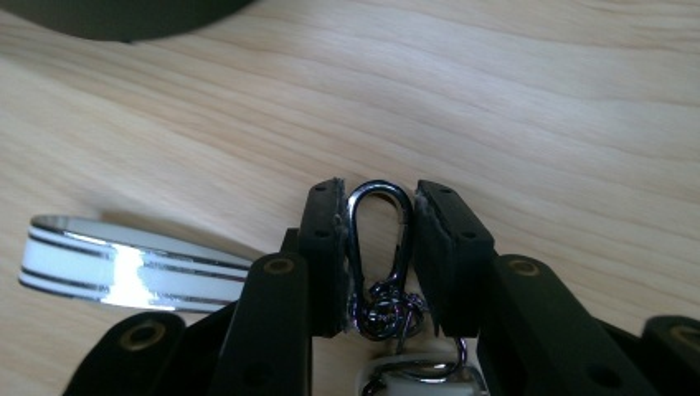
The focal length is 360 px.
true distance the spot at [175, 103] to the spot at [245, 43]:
0.028 m
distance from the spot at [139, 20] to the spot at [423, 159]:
0.094 m
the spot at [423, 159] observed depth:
0.110 m
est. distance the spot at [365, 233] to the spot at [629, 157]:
0.084 m
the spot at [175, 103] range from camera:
0.111 m
